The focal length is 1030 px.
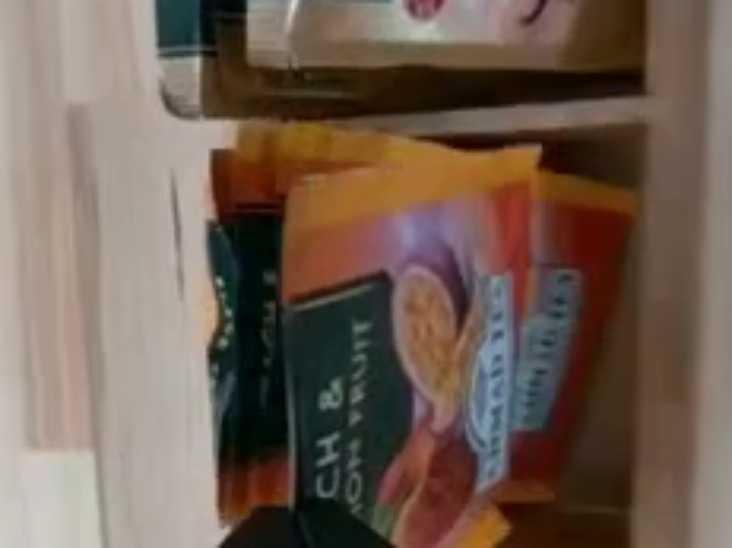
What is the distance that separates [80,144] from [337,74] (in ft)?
0.38

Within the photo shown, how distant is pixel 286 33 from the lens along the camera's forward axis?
16.8cm

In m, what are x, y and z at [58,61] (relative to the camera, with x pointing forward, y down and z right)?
(0.268, -0.056, -0.081)

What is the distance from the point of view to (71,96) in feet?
0.88

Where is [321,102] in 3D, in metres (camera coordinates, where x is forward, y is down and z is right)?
(0.186, -0.030, -0.008)

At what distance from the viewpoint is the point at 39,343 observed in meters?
0.27

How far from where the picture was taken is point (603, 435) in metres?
0.22

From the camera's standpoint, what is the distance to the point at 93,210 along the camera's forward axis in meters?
0.27

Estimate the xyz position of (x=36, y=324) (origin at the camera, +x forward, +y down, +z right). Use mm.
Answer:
(273, 14, -90)

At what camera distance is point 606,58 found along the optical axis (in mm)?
193

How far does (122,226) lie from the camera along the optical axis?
26.3 centimetres

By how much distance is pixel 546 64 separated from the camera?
0.19 m

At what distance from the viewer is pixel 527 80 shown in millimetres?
189

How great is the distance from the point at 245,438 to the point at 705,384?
0.334 feet
